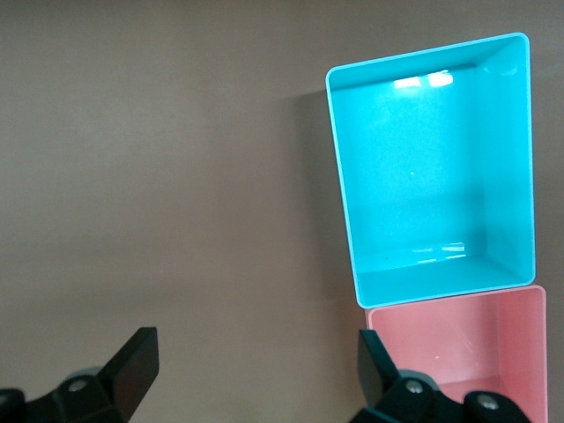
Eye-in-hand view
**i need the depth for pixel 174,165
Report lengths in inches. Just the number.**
21.2

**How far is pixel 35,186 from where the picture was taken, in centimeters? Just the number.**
55.4

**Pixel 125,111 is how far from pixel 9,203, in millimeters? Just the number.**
256

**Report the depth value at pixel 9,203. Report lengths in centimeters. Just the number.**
56.1

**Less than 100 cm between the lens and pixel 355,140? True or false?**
True.

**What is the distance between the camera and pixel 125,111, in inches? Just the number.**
20.7

